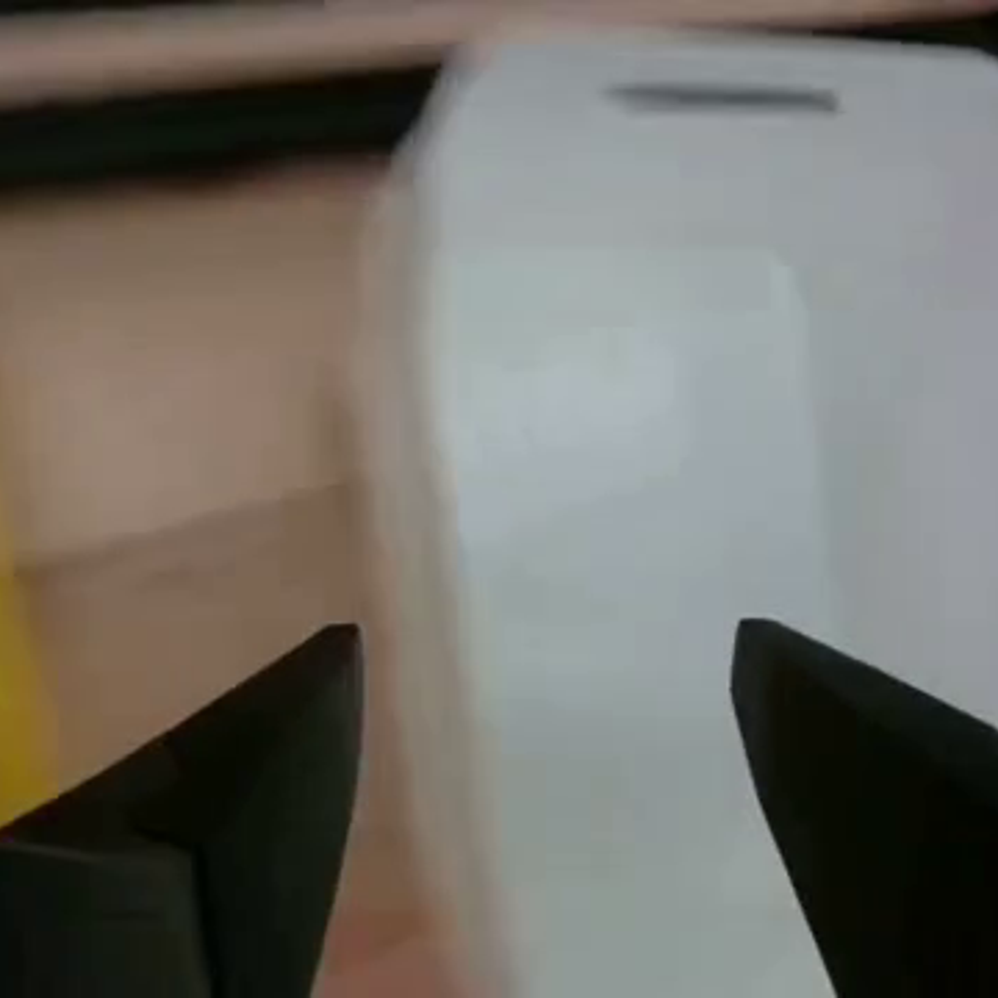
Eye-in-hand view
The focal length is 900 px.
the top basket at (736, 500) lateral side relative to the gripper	right
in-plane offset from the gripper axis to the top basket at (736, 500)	right by 7.8 cm; down by 4.3 cm
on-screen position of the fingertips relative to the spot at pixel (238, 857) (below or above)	above
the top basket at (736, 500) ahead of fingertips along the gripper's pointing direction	18.3 cm
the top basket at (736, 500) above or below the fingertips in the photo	above
